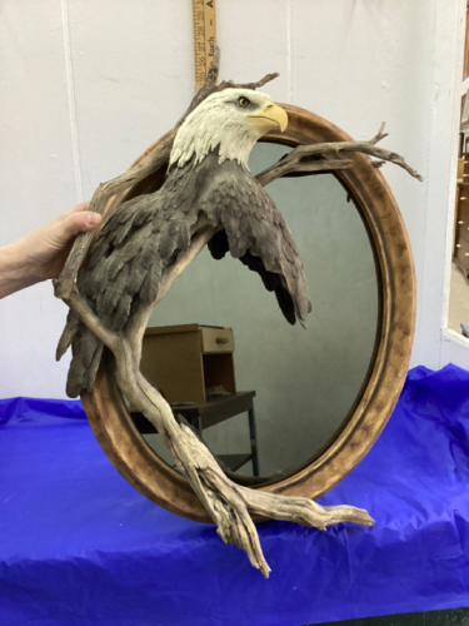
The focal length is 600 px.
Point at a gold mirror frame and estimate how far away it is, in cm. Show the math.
Pixel: (374, 386)
Edges: (164, 506), (400, 217)
Size in the image = √((400 - 164)² + (506 - 217)²) = 373 px
Physical size ≈ 50.6 cm
Depth = focal length × physical size / size in the image = 600 × 50.6 / 373 = 81.4 cm
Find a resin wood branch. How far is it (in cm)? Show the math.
Pixel: (199, 457)
Edges: (71, 292), (317, 527)
Size in the image = √((317 - 71)² + (527 - 292)²) = 340 px
Physical size ≈ 40.5 cm
Depth = focal length × physical size / size in the image = 600 × 40.5 / 340 = 71.5 cm
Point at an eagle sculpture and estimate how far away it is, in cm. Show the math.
Pixel: (178, 219)
Edges: (68, 392), (285, 114)
Size in the image = √((285 - 68)² + (392 - 114)²) = 353 px
Physical size ≈ 41.1 cm
Depth = focal length × physical size / size in the image = 600 × 41.1 / 353 = 69.9 cm
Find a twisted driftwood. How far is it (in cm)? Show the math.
Pixel: (151, 403)
Edges: (215, 54), (226, 542)
Size in the image = √((226 - 215)² + (542 - 54)²) = 488 px
Physical size ≈ 58.3 cm
Depth = focal length × physical size / size in the image = 600 × 58.3 / 488 = 71.7 cm
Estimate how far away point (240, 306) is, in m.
0.851
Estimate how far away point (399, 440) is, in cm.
111.9
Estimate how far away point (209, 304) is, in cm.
85.3
